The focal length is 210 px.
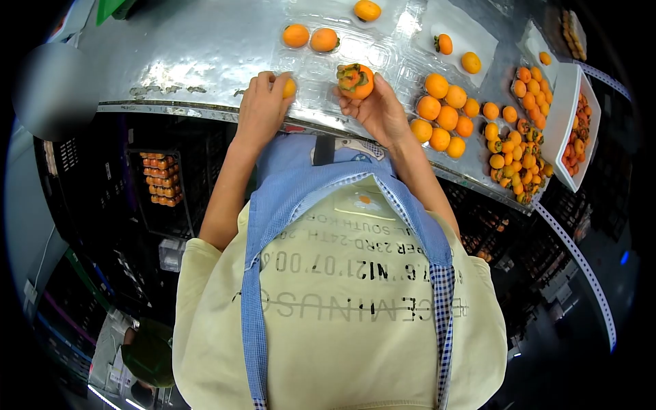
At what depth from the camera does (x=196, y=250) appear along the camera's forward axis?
9.40 inches

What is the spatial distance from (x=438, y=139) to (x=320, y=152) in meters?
0.26

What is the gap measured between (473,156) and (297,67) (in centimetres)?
47.8

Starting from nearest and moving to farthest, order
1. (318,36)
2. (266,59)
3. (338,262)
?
1. (338,262)
2. (318,36)
3. (266,59)

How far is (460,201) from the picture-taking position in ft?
3.46

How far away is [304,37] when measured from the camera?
279 millimetres

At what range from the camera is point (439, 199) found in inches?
12.21

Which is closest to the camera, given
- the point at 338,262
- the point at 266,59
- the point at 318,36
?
the point at 338,262

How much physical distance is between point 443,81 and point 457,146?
14.6cm

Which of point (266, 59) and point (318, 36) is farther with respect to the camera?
point (266, 59)

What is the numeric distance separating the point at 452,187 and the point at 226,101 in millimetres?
1259

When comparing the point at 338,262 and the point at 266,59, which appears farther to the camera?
the point at 266,59

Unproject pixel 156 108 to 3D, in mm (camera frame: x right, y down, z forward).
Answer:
(-365, -204, 310)

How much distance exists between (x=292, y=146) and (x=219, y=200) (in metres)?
0.15

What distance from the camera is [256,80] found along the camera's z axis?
287mm

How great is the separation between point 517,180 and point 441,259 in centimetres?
60.9

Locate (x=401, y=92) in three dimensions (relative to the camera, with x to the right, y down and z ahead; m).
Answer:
(0.153, -0.224, 0.362)

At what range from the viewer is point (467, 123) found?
36.6 cm

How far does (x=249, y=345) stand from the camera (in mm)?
121

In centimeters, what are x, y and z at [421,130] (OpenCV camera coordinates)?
(19.2, -14.5, 36.9)

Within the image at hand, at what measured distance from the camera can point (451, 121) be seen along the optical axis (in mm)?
361

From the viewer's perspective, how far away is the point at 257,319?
0.439 feet
